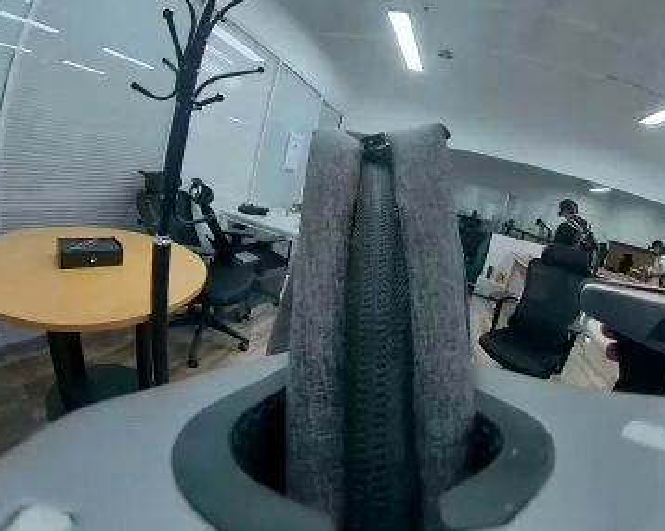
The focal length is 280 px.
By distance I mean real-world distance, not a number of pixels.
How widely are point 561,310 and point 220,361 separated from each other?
2234 millimetres

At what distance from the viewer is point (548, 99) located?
2.912 m

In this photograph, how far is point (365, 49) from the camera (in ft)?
10.170

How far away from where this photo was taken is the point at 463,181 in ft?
13.568

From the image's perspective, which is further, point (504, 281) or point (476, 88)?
point (504, 281)

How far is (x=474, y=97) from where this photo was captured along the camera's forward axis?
332.0 centimetres

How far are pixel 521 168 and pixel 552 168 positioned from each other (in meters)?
0.549

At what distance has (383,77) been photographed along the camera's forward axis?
3663 mm

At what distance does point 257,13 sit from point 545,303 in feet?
10.672

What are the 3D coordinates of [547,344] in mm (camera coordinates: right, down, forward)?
(1410, 584, 1589)

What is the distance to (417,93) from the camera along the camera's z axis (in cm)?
361.6

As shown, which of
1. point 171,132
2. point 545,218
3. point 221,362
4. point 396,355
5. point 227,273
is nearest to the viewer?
point 396,355

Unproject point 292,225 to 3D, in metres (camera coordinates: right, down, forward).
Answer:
(-0.346, -0.339, 2.387)

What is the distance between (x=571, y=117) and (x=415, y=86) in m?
2.448

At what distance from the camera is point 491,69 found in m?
2.919

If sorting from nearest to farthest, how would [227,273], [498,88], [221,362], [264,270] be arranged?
[221,362] < [227,273] < [264,270] < [498,88]

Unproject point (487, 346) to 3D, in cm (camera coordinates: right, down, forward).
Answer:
(96.4, 54.0, 163.1)

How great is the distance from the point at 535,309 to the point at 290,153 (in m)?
2.928

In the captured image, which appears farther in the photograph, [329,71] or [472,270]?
[472,270]

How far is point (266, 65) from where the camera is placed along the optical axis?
2.198 metres

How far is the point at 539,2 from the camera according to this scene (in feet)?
5.171

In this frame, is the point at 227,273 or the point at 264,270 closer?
the point at 227,273

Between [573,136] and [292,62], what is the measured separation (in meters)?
4.000
